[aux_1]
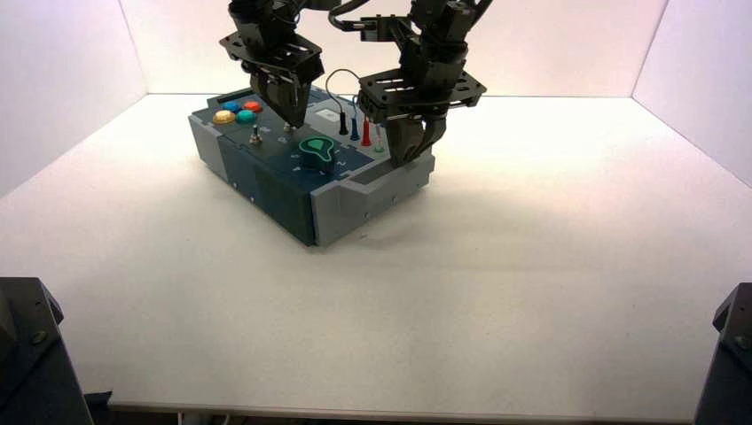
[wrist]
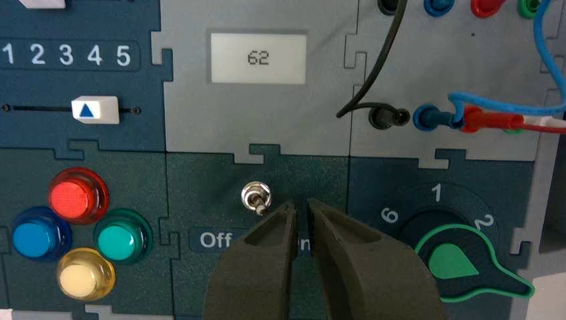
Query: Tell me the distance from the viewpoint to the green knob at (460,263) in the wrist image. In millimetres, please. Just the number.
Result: 141
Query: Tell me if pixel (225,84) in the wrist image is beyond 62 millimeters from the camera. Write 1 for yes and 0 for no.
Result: 1
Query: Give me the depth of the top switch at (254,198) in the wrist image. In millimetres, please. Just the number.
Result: 159
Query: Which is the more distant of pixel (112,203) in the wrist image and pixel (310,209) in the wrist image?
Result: pixel (112,203) in the wrist image
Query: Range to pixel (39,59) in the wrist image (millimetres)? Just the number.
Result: 149
